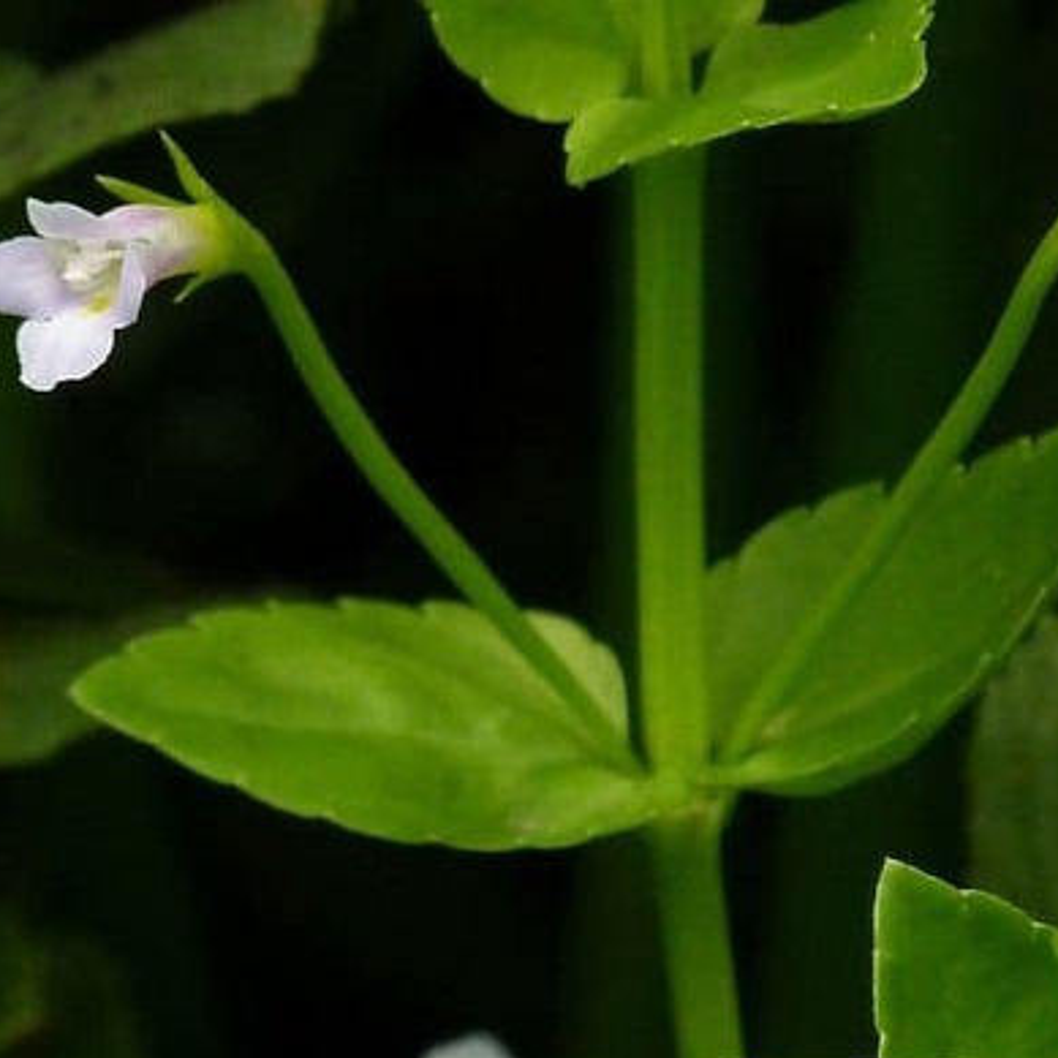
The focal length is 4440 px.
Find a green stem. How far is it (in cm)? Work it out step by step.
Position in the image: (670, 458)
Edge pixels: (664, 159), (681, 773)
Size in pixels = sqrt((681 - 664)**2 + (773 - 159)**2) = 614 px
Real size ~ 2.0 cm
Distance from the camera = focal length * real size / size in pixels = 4440 * 2.0 / 614 = 14.5 cm
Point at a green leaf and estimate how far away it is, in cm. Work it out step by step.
Position in the image: (384, 722)
Edge pixels: (91, 673), (678, 792)
Size in pixels = sqrt((678 - 91)**2 + (792 - 673)**2) = 599 px
Real size ~ 2.0 cm
Distance from the camera = focal length * real size / size in pixels = 4440 * 2.0 / 599 = 14.8 cm
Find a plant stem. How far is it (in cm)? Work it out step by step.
Position in the image: (412, 493)
Edge pixels: (221, 205), (635, 771)
Size in pixels = sqrt((635 - 221)**2 + (771 - 205)**2) = 701 px
Real size ~ 2.2 cm
Distance from the camera = focal length * real size / size in pixels = 4440 * 2.2 / 701 = 13.9 cm
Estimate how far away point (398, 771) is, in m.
0.14
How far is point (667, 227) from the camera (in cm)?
13.9
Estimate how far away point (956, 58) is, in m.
0.18
